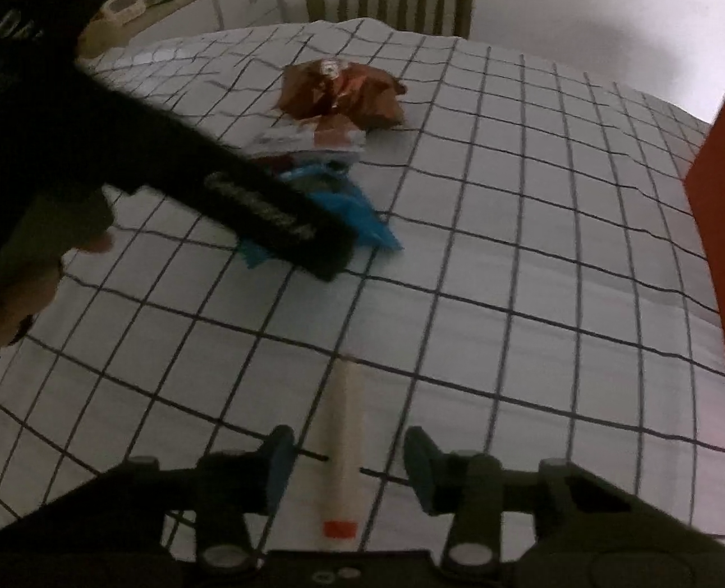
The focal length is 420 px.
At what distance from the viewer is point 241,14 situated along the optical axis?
2.566ft

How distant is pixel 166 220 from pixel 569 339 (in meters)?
0.248

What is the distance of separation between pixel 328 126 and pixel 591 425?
0.710 ft

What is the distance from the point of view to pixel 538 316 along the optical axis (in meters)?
0.200

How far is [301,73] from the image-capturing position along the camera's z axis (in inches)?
10.56

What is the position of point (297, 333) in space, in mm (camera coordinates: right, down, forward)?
(-31, 19, 198)

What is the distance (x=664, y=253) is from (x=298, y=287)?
23.6 cm

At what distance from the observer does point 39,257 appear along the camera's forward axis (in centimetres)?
10.4

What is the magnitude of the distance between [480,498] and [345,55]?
42.8 centimetres

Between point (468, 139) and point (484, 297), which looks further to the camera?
point (468, 139)

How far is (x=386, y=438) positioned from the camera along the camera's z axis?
0.167 m

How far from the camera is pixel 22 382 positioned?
0.597 feet

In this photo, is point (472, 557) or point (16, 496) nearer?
point (472, 557)

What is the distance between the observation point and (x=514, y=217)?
241 mm

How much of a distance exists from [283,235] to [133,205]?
0.198 m

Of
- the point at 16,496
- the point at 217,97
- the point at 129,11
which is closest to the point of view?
the point at 16,496

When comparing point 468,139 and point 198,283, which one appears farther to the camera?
point 468,139

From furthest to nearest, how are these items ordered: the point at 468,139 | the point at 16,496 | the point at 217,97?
the point at 217,97
the point at 468,139
the point at 16,496

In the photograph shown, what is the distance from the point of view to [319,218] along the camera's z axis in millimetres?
126

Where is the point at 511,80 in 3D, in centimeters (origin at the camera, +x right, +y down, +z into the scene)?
(14.6, -21.3, 35.6)

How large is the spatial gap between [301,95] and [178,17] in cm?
59.7

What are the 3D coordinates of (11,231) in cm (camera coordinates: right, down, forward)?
(-9.8, -2.1, 8.6)

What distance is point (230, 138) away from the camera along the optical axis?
302 mm
